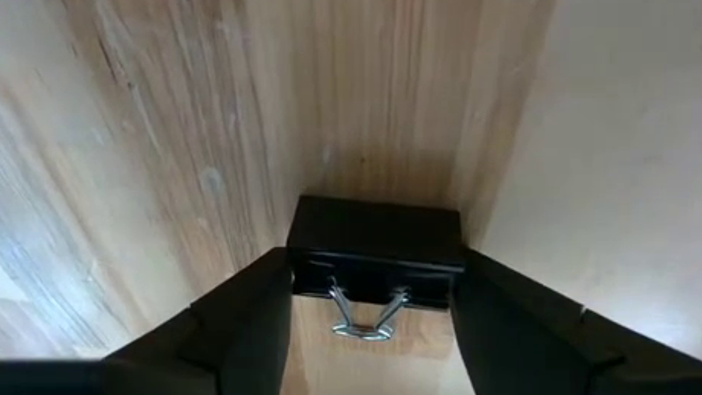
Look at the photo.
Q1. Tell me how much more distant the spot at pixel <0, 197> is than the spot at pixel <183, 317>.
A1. 4 centimetres

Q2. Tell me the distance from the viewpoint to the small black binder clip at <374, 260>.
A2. 9 centimetres

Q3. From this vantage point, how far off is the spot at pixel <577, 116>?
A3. 7 centimetres

